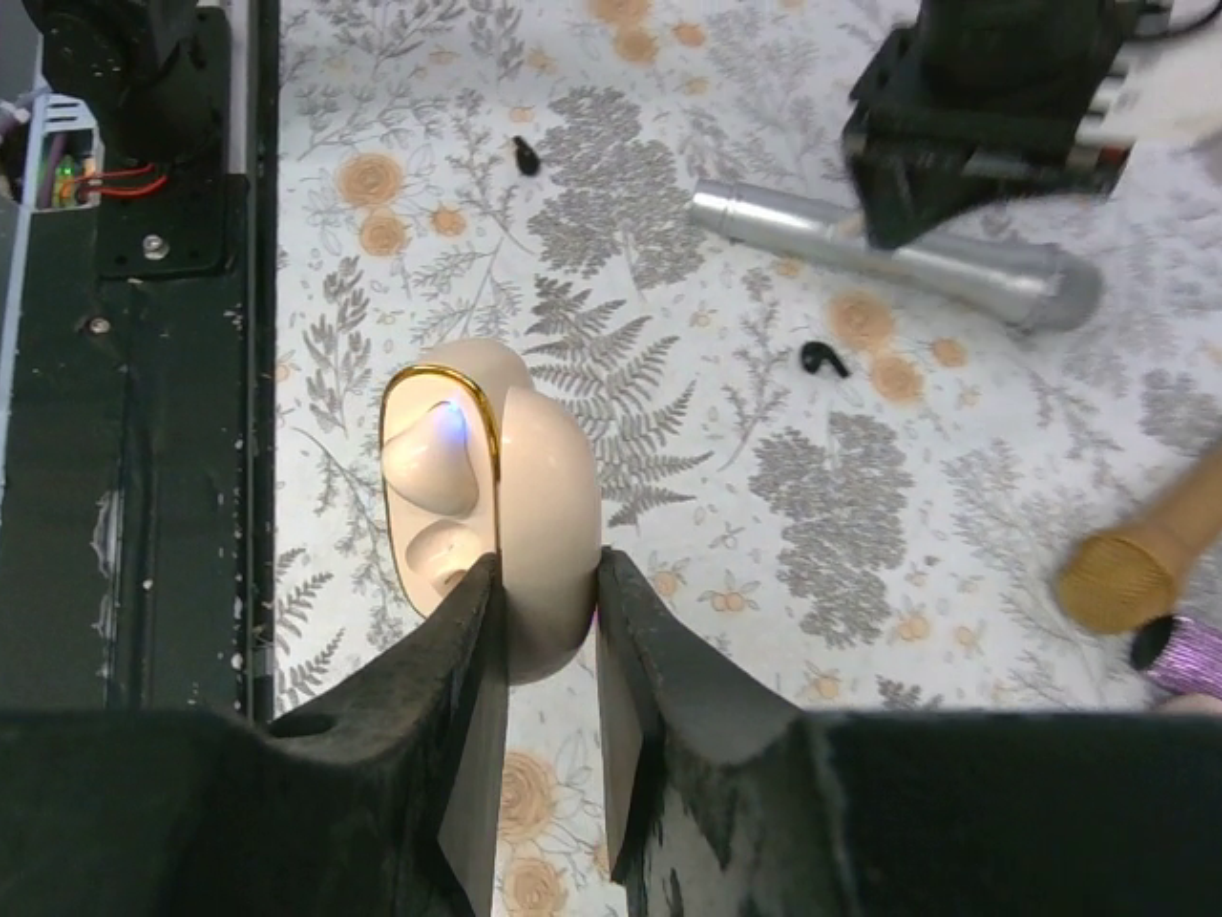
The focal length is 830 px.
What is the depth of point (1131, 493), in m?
0.456
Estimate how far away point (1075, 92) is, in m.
0.283
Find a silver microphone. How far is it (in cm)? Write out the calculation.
Location: (1028, 285)
Edge pixels: (689, 218), (1099, 300)
Span in the image = √((1099 − 689)² + (300 − 218)²) = 418 px
Physical span ≈ 23.1 cm
Distance = focal length × physical span ÷ span in the image = 830 × 23.1 ÷ 418 = 45.9 cm
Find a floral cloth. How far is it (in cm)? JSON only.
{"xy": [848, 516], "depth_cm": 44.2}
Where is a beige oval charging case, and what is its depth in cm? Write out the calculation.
Location: (489, 472)
Edge pixels: (472, 338), (515, 683)
Span in the image = √((515 − 472)² + (683 − 338)²) = 348 px
Physical span ≈ 6.1 cm
Distance = focal length × physical span ÷ span in the image = 830 × 6.1 ÷ 348 = 14.5 cm
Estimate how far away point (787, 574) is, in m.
0.429
